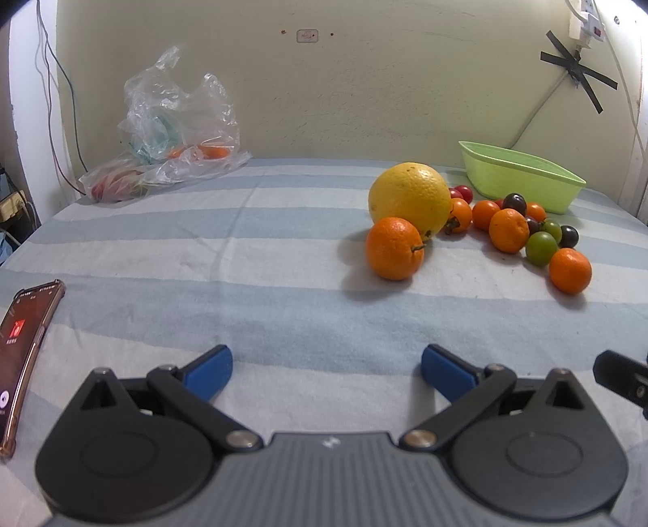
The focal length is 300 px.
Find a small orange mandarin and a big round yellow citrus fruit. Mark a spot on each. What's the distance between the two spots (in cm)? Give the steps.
Small orange mandarin: pixel (395, 248), depth ≈ 19.0 cm
Big round yellow citrus fruit: pixel (409, 199), depth ≈ 20.8 cm
Gap in the image plane ≈ 4.1 cm
Depth gap = 20.8 − 19.0 = 1.8 cm
Distance = √(gap in the image plane² + depth gap²) = √(4.1² + 1.8²) = 4.5 cm
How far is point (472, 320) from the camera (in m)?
0.176
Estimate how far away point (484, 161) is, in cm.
31.5
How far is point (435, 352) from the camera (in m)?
0.131
